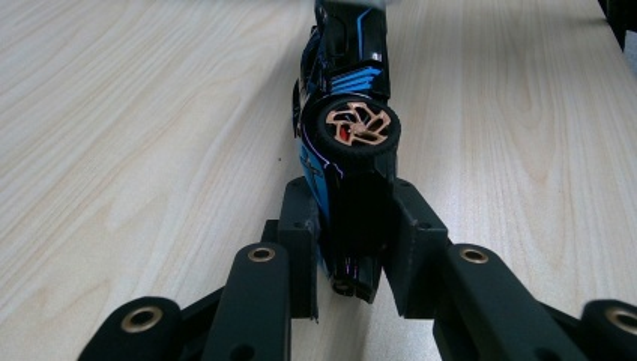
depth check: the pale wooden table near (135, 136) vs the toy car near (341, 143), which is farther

The pale wooden table

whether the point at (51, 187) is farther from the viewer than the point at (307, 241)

Yes

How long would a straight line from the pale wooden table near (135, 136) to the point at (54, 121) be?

Approx. 5.0 cm

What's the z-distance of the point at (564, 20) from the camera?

Approx. 24.5 cm

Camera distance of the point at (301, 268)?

Approx. 7.4 cm

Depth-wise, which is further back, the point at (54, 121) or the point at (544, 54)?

The point at (544, 54)

